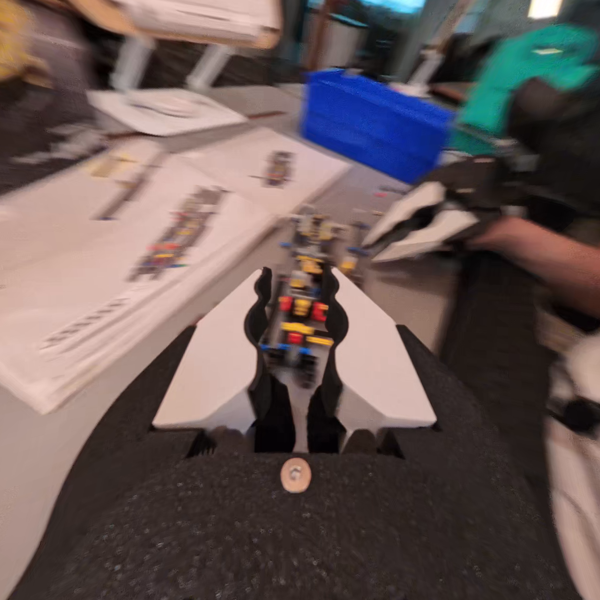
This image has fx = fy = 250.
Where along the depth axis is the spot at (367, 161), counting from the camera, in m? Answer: Close to 0.512 metres.
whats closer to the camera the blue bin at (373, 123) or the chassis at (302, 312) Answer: The chassis is closer to the camera.
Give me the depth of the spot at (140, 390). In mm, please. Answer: It's roughly 70 millimetres from the lens.
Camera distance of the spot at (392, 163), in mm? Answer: It's 494 millimetres away.
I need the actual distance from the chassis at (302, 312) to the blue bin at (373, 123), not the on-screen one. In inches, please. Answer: 16.9 inches or so.
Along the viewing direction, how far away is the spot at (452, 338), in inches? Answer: Close to 9.8 inches.
